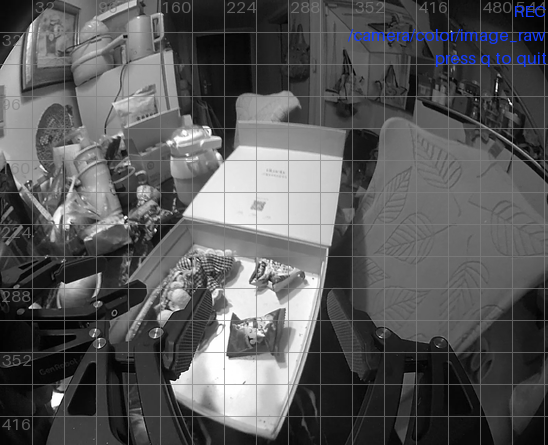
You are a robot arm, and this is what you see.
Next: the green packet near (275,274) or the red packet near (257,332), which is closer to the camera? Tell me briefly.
the red packet

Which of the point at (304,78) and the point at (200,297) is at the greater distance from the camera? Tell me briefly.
The point at (304,78).

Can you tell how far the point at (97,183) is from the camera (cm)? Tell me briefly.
32 centimetres or so.

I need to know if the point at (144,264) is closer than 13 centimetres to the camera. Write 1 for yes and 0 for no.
0

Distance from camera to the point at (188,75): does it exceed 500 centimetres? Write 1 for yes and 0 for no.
0

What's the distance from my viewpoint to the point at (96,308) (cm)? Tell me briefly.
9 centimetres from the camera.

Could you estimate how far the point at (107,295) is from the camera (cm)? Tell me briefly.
Its depth is about 10 centimetres.

